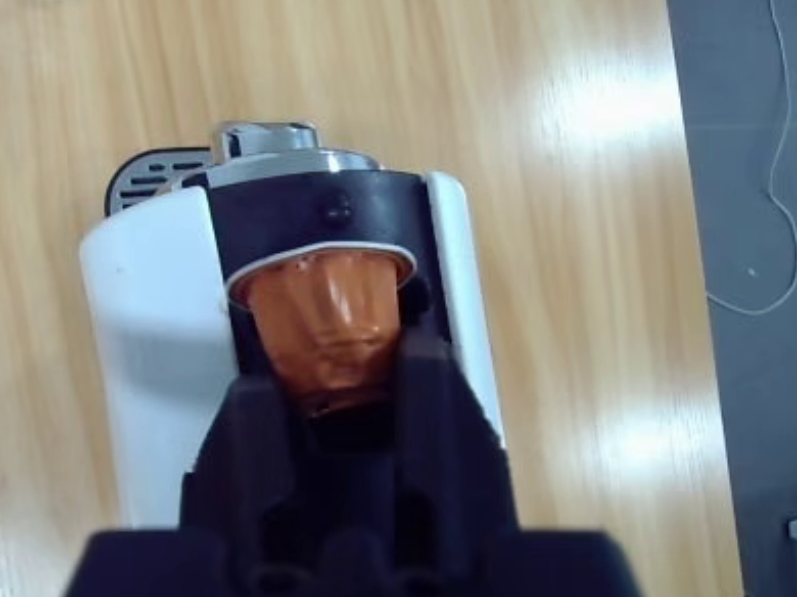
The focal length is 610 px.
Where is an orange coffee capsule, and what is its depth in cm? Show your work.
Pixel: (325, 334)
Endpoints: (313, 253), (366, 403)
Apparent size = √((366 - 313)² + (403 - 253)²) = 159 px
Physical size ≈ 3.0 cm
Distance from the camera = focal length · physical size / apparent size = 610 · 3.0 / 159 = 11.5 cm
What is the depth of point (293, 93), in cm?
34.6
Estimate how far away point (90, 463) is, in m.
0.311
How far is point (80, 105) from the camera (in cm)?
30.8
